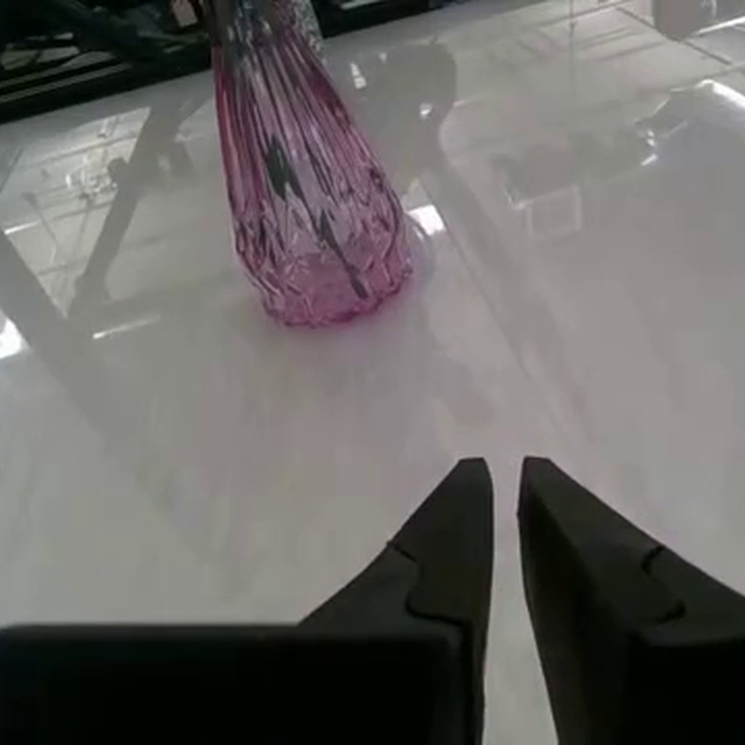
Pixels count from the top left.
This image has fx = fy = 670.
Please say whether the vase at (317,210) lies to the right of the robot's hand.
No
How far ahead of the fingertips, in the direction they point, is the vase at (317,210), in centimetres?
15.0 cm
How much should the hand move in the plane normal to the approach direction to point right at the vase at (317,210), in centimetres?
Left 5.5 cm and up 2.7 cm
